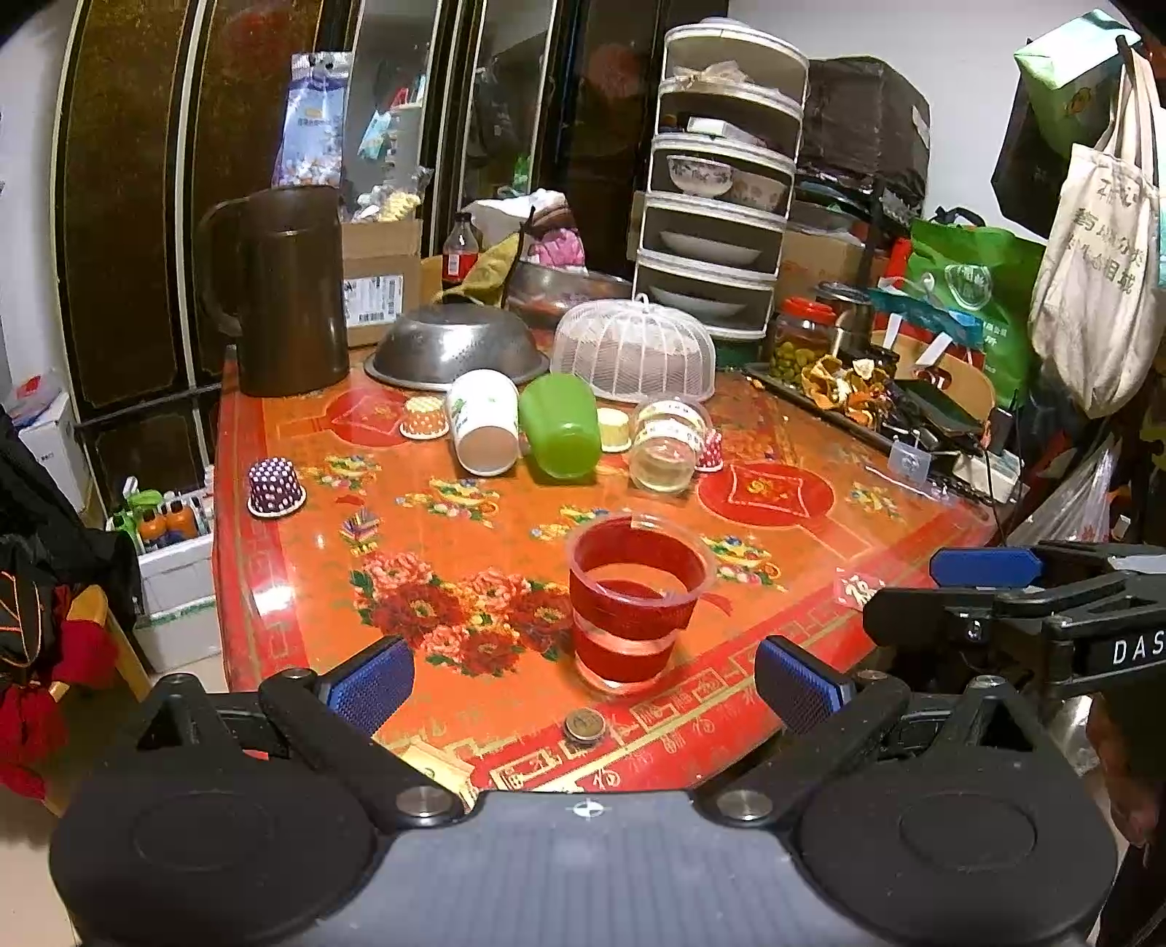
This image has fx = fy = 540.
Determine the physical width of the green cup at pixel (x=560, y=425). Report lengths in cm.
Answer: 6.4 centimeters
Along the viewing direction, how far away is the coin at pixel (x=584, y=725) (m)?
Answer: 0.256 meters
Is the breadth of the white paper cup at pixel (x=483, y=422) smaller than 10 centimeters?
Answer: yes
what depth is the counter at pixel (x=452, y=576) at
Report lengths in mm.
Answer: 347 millimeters
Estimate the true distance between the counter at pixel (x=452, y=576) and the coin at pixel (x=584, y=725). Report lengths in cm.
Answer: 14.1 centimeters
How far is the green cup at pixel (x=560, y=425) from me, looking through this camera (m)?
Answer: 0.432 meters
